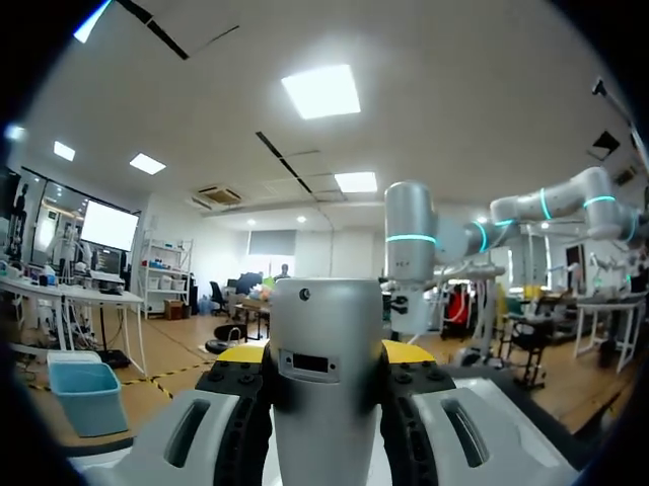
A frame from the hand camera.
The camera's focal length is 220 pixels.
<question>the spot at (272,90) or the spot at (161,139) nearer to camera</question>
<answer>the spot at (272,90)</answer>
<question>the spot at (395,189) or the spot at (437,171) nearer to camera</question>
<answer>the spot at (395,189)</answer>
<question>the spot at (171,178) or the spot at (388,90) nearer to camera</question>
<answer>the spot at (388,90)</answer>
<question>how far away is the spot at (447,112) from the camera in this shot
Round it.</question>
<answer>approximately 1.6 m</answer>
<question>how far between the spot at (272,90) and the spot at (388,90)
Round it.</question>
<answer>approximately 1.0 m</answer>
